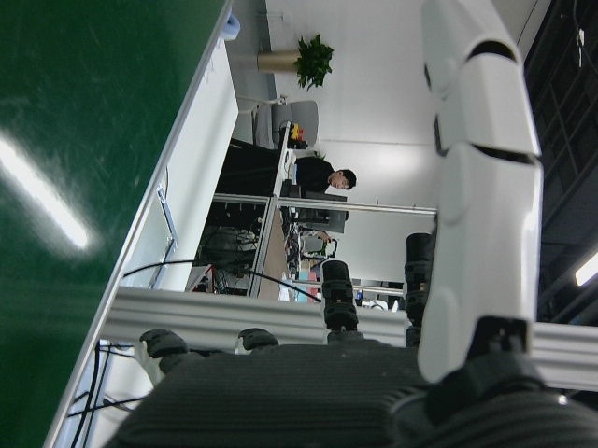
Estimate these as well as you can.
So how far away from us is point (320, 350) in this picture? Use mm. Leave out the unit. 94
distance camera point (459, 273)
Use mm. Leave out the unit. 77
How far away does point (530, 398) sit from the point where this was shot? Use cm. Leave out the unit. 6.5
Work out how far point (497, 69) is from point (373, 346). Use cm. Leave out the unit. 6.4
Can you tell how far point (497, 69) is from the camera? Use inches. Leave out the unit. 3.5
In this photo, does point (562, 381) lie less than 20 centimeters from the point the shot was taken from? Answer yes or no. no
